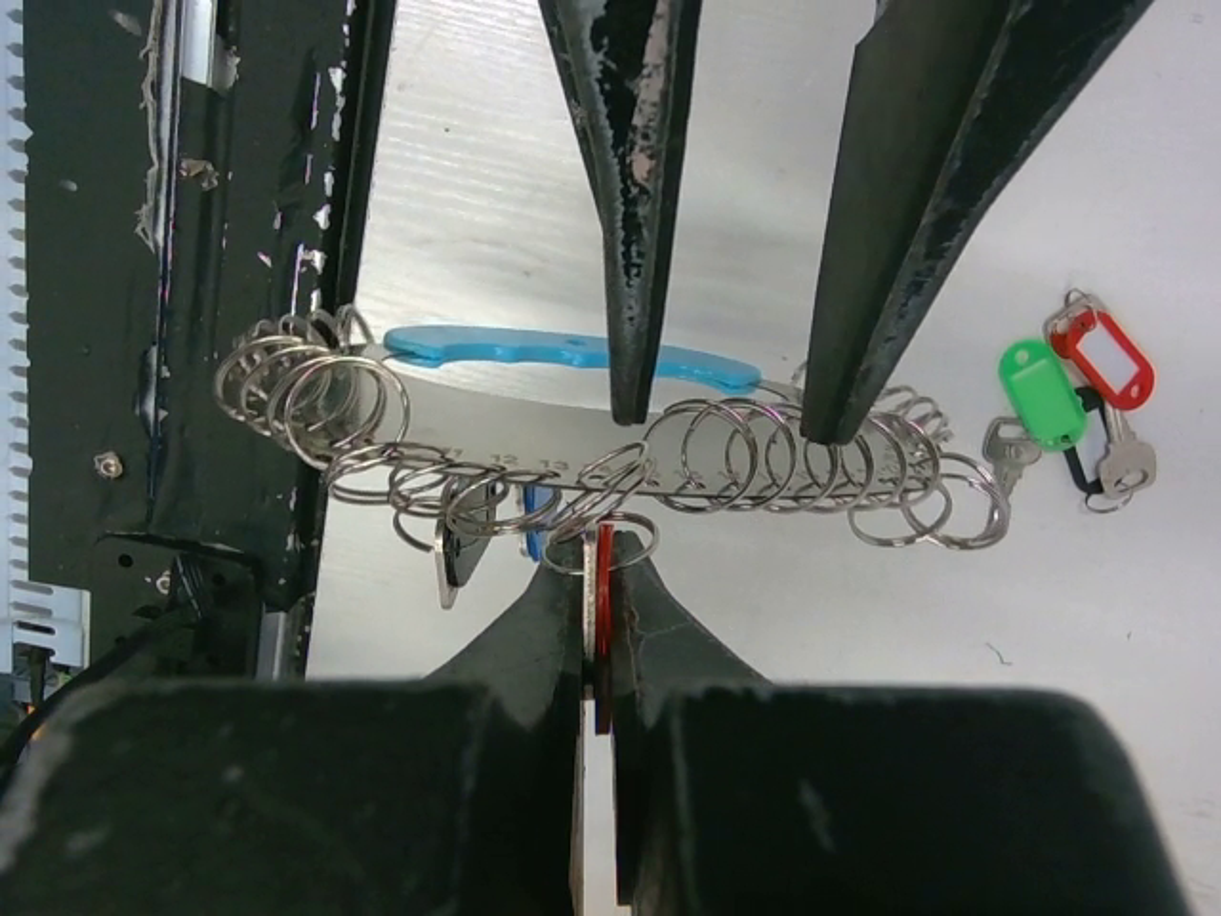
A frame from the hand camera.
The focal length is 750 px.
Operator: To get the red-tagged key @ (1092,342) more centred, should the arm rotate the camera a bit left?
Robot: No.
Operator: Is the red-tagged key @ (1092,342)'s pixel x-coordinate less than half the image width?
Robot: No.
